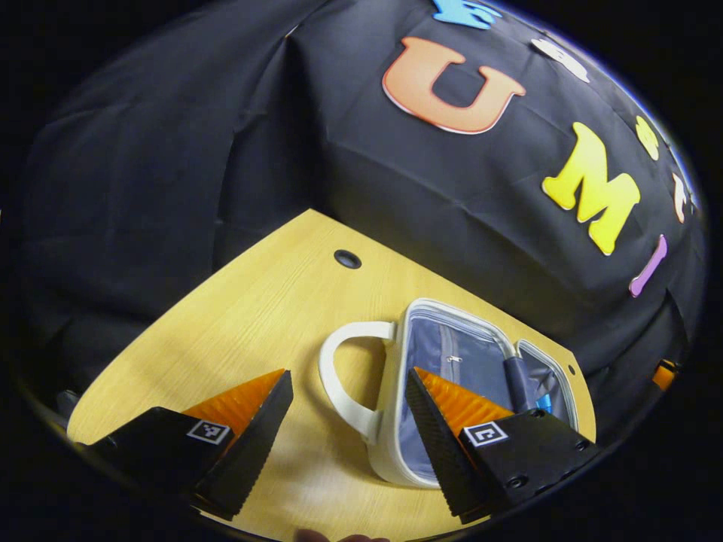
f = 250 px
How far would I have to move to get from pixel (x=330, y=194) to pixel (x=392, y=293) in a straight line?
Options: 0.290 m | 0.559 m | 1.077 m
0.290 m
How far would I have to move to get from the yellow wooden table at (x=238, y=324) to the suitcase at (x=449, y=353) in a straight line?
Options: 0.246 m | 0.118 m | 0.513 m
0.246 m
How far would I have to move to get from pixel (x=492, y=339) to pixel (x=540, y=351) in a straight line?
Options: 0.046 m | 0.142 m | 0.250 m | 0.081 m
0.142 m
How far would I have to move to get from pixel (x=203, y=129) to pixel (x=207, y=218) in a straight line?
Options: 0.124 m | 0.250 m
0.250 m
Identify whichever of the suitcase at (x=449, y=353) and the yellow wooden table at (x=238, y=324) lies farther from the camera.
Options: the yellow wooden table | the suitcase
the suitcase
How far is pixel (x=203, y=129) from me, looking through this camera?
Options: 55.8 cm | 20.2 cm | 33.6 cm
33.6 cm
